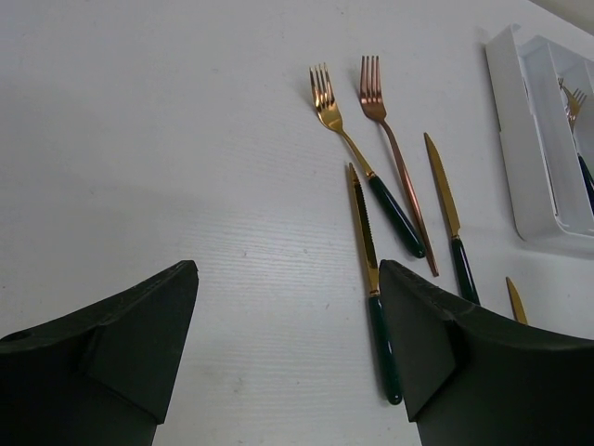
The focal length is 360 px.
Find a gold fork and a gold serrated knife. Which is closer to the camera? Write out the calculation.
Gold fork: at (322, 92), depth: about 32.4 cm
Gold serrated knife: at (386, 361), depth: about 27.7 cm
Comparison: 27.7 < 32.4
Closer to the camera: gold serrated knife
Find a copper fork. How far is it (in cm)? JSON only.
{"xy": [369, 92], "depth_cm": 35.1}
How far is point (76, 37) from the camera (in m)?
0.253
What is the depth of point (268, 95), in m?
0.307
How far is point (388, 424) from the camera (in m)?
0.270
